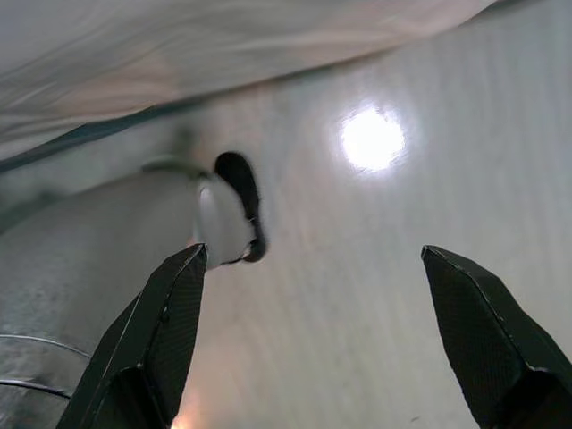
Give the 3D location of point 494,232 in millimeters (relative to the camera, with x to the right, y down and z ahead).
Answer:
(353, 39, 609)

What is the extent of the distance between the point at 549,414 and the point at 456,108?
23.58 inches

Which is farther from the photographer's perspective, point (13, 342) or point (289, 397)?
point (289, 397)

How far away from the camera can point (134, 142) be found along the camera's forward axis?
61.0 centimetres

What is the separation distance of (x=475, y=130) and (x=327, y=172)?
25.0 cm

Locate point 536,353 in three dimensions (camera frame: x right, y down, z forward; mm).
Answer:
(48, 28, 69)

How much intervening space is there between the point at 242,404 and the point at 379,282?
352 mm

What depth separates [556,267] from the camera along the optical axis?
0.612 metres

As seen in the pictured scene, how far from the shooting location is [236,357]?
67.9cm

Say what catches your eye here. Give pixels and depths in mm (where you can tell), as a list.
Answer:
- bright glare (373, 139): 600 mm
- pale glossy floor (401, 295)

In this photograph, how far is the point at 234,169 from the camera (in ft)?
1.950

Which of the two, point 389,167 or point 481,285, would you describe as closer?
point 481,285

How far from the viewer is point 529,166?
1.948 feet

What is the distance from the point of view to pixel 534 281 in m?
0.617

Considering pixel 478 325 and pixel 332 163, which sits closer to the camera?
pixel 478 325

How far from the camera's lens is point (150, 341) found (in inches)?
2.79

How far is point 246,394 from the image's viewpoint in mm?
688

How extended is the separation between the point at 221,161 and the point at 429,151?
34.7cm
